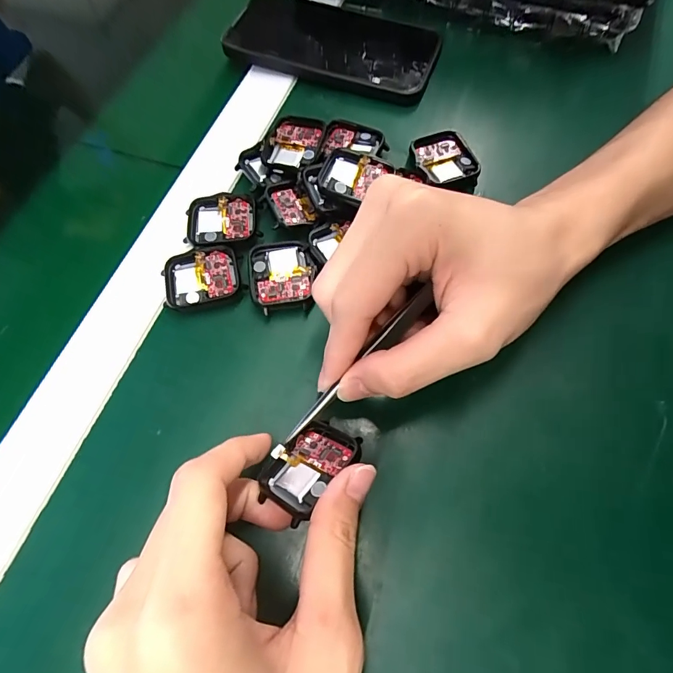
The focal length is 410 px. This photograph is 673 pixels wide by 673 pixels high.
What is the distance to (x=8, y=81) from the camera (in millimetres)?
1007

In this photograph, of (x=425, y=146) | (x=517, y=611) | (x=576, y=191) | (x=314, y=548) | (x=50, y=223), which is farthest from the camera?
(x=50, y=223)

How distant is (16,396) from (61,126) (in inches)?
29.85

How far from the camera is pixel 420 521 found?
197 mm

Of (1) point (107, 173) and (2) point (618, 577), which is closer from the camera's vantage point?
(2) point (618, 577)

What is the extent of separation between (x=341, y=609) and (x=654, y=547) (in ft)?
0.487

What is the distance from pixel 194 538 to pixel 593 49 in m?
0.418

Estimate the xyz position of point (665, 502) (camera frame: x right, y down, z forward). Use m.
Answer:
(0.156, 0.079, 0.194)

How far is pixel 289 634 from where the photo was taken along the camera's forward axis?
0.138 meters

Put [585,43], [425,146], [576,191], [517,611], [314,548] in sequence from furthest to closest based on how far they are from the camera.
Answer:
[585,43] > [425,146] > [576,191] > [517,611] > [314,548]

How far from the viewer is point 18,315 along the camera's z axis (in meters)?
0.822

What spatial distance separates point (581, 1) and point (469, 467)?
13.07 inches

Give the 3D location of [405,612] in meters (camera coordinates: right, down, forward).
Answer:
(0.030, 0.121, 0.179)

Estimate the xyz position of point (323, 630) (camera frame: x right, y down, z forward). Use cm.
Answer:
(-0.4, 9.8, 13.7)

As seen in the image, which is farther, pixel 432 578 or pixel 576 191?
pixel 576 191

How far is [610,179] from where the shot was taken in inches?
8.06

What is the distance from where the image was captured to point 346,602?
0.474ft

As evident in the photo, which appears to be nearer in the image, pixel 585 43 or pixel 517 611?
pixel 517 611

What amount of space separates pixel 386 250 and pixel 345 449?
9.3cm

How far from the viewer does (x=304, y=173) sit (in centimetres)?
25.3

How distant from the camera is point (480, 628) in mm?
177

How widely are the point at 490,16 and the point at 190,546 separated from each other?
0.409 meters

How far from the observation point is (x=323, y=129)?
274mm
